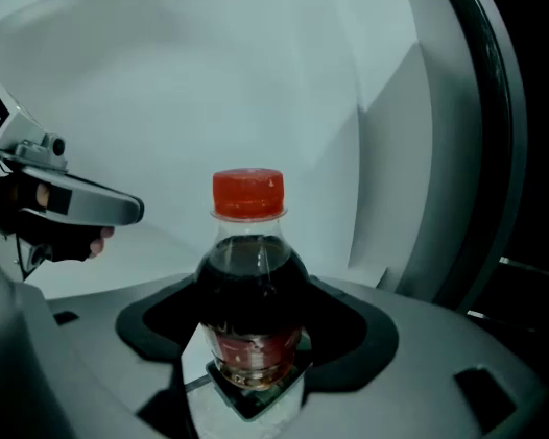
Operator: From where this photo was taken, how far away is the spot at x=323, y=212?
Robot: Maybe 48.8 cm.
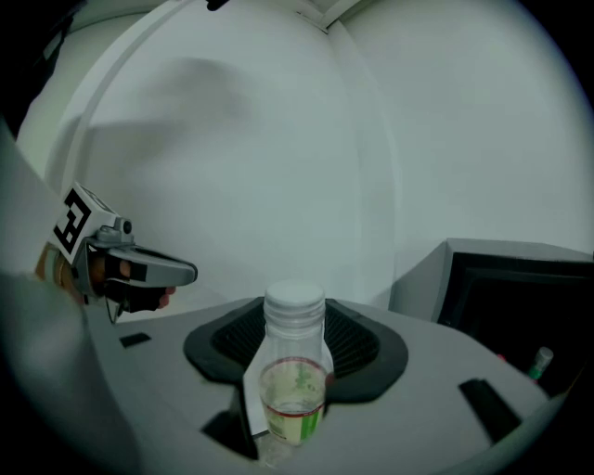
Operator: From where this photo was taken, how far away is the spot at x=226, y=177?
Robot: Maybe 28.4 cm.
